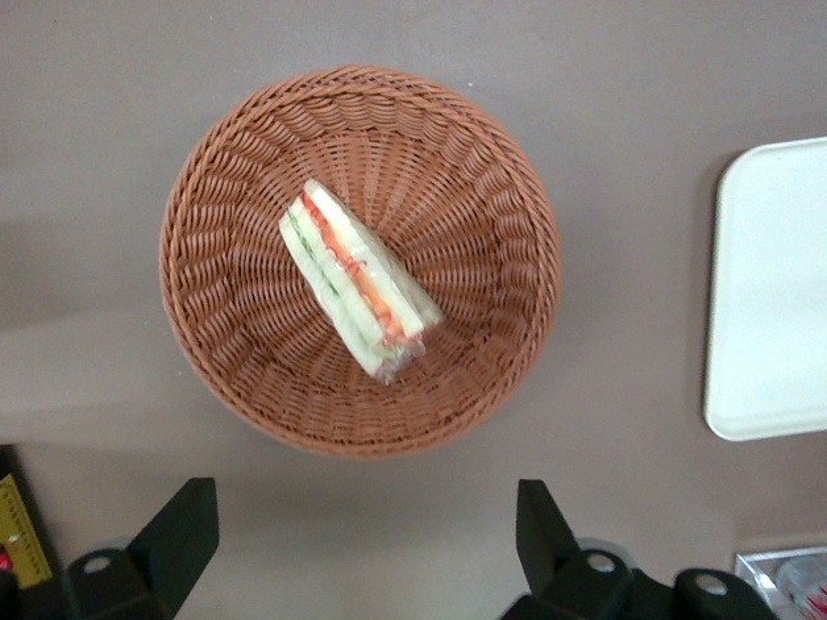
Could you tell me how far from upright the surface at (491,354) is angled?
around 29°

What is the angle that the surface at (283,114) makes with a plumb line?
around 28°

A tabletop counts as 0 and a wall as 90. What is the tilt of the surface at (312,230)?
around 45°

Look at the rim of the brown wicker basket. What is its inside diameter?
around 273 millimetres

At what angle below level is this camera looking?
around 73°

